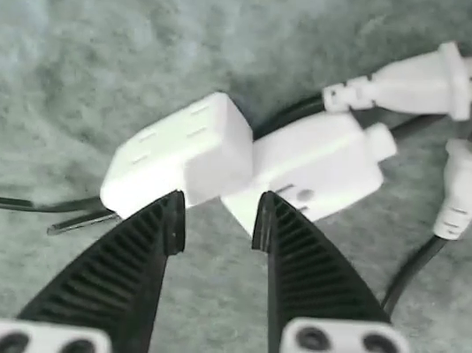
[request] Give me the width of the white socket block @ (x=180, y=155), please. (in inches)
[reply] 1.4 inches
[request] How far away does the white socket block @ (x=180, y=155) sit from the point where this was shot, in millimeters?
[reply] 129 millimeters
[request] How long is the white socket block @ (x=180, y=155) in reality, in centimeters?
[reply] 6.0 centimeters
